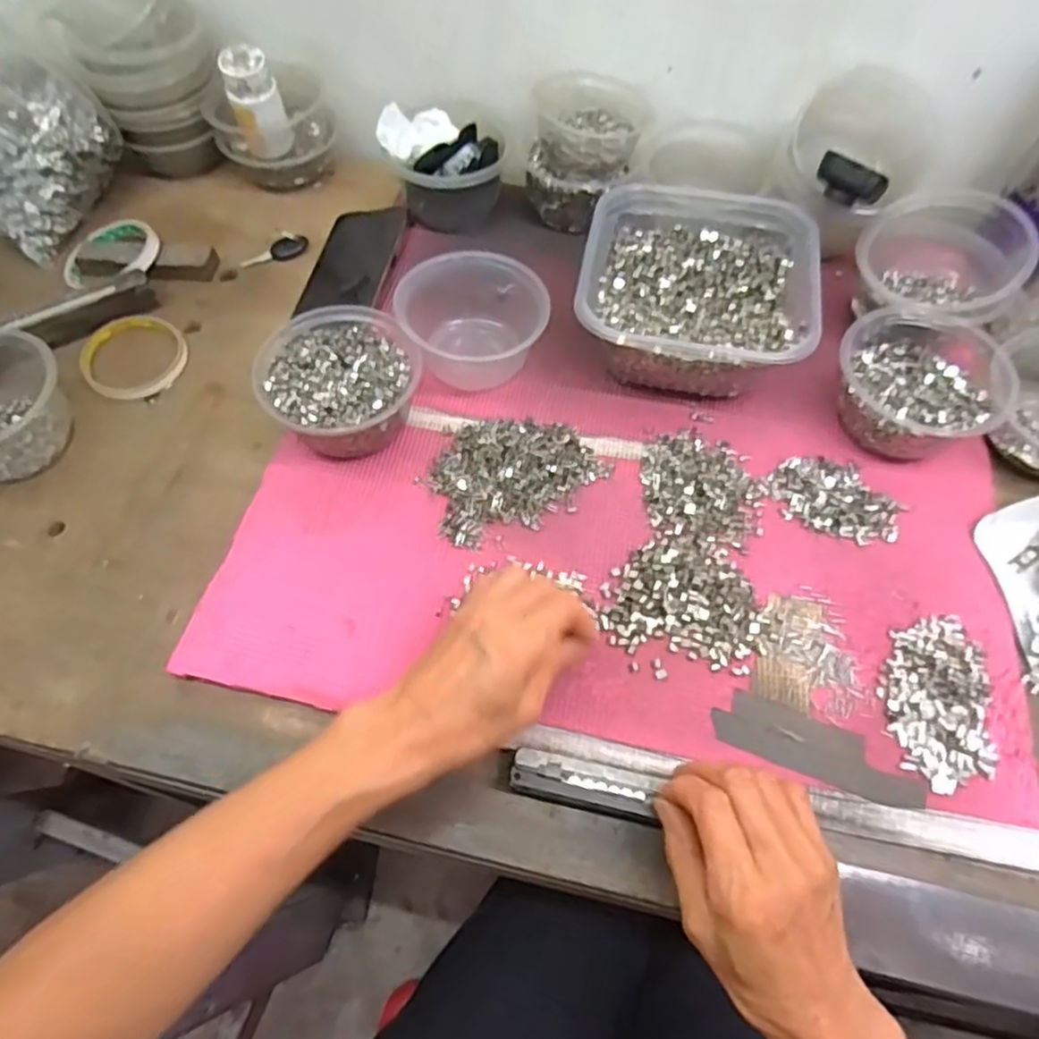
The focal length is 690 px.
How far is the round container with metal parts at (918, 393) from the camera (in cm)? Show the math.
Opposite edges: (839, 385), (1019, 385)
True size ≈ 13.4 cm
Apparent size = 1019 − 839 = 180 px
Distance from the camera = focal length × true size / apparent size = 690 × 13.4 / 180 = 51.4 cm
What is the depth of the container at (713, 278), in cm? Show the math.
Opposite edges: (574, 292), (821, 292)
True size ≈ 19.7 cm
Apparent size = 821 − 574 = 247 px
Distance from the camera = focal length × true size / apparent size = 690 × 19.7 / 247 = 55.0 cm
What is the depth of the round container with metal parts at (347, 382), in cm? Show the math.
Opposite edges: (252, 380), (420, 380)
True size ≈ 12.5 cm
Apparent size = 420 − 252 = 168 px
Distance from the camera = focal length × true size / apparent size = 690 × 12.5 / 168 = 51.3 cm
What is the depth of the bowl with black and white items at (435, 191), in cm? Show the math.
Opposite edges: (446, 100), (446, 233)
True size ≈ 12.4 cm
Apparent size = 233 − 100 = 133 px
Distance from the camera = focal length × true size / apparent size = 690 × 12.4 / 133 = 64.3 cm
